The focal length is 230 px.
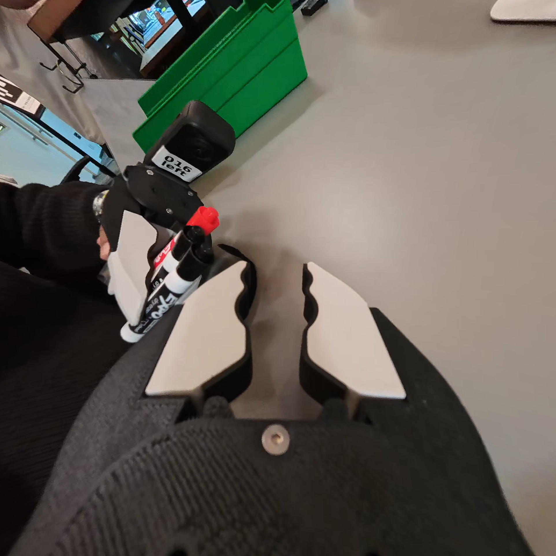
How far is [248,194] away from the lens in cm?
30.9

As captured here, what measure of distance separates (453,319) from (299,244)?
13.3 centimetres

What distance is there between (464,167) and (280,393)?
21.9 centimetres

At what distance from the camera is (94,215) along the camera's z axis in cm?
29.2

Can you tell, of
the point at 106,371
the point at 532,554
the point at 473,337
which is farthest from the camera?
the point at 106,371

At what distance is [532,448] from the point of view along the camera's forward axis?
10.4cm

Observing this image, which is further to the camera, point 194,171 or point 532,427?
point 194,171

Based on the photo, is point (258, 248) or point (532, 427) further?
point (258, 248)

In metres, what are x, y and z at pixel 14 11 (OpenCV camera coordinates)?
(-0.703, -0.710, 0.620)

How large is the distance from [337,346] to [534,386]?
11.2 centimetres

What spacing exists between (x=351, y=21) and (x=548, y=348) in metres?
0.536

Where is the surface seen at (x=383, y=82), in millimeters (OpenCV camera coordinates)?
(123, -229, 273)

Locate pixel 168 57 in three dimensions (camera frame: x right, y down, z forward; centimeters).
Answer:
(-68.1, -136.7, 144.6)

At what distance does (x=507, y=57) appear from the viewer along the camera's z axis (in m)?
0.203

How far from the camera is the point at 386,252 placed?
17.9 centimetres

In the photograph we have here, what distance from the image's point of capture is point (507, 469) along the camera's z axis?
10.5 centimetres

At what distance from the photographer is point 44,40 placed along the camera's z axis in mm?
484

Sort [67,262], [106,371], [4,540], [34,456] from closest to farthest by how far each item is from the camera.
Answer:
[4,540], [34,456], [106,371], [67,262]

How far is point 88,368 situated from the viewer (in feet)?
0.852

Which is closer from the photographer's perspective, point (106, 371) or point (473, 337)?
point (473, 337)

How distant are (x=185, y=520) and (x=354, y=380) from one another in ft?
0.158

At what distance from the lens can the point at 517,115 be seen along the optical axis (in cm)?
17.5

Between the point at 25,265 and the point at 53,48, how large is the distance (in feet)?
1.751
